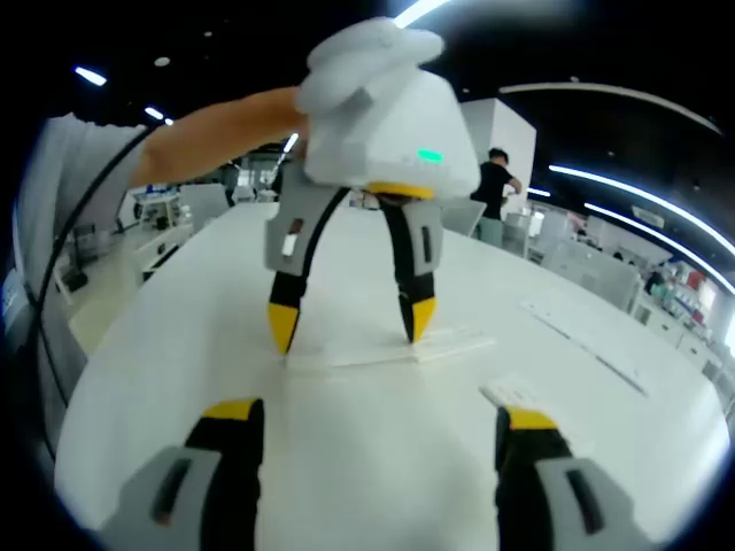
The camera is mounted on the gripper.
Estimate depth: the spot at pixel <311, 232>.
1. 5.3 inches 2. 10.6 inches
1. 5.3 inches
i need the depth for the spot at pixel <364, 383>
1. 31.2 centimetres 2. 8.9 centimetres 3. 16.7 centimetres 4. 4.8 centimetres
3. 16.7 centimetres
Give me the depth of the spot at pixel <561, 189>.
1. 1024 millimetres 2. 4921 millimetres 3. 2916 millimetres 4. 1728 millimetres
3. 2916 millimetres
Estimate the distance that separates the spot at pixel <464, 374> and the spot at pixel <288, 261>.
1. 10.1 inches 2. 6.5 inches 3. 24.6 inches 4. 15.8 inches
2. 6.5 inches
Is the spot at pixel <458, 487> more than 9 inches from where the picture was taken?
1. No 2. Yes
1. No
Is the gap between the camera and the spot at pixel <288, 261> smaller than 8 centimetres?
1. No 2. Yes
1. No
